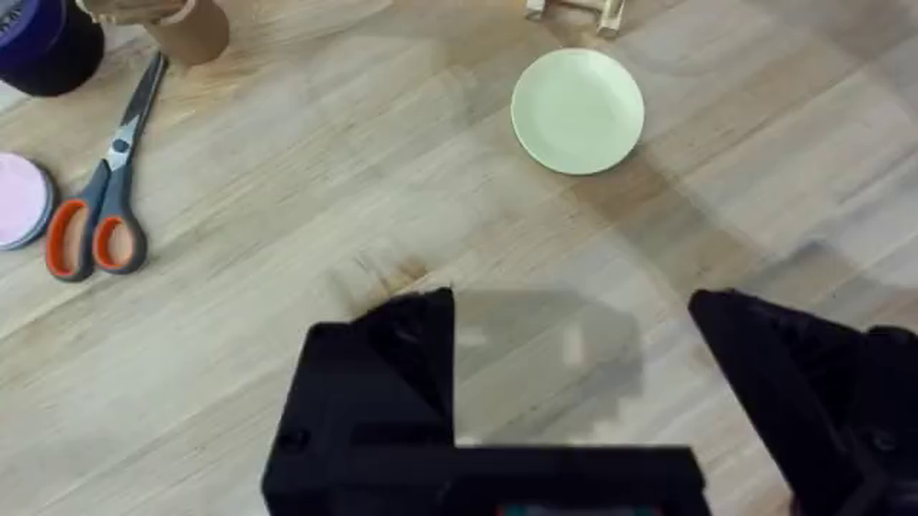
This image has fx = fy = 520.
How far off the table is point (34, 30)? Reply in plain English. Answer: Its height is 0.065 m.
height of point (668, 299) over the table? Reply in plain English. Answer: Its height is 0.000 m.
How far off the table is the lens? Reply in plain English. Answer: The camera is at 0.435 m.
